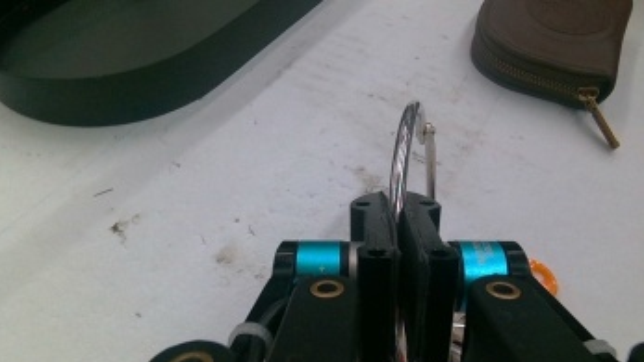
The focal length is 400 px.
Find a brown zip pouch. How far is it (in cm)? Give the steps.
Pixel: (546, 45)
Opposite edges: (474, 60), (614, 73)
Span in the image = sqrt((614 - 474)^2 + (73 - 60)^2) = 141 px
Physical span ≈ 7.6 cm
Depth = focal length * physical span / span in the image = 400 * 7.6 / 141 = 21.6 cm
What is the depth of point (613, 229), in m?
0.194
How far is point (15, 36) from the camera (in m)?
0.241
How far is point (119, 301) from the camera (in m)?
0.160
